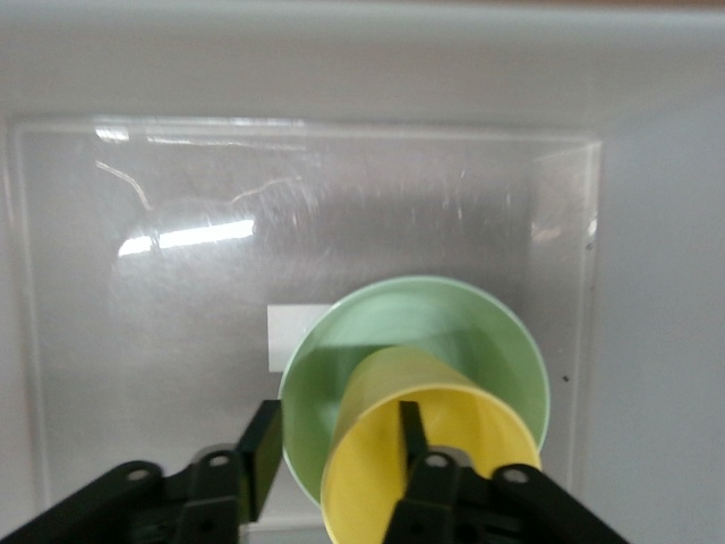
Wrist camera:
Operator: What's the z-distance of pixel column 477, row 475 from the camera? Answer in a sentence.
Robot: I'd estimate 119 millimetres.
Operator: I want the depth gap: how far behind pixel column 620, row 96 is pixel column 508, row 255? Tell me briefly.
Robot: About 48 millimetres.
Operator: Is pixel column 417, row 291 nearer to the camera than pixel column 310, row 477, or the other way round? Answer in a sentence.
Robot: That's pixel column 310, row 477.
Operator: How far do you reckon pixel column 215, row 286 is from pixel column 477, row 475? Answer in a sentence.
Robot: It's about 158 millimetres.
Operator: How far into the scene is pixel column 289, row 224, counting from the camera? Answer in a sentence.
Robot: It's roughly 223 millimetres from the lens.
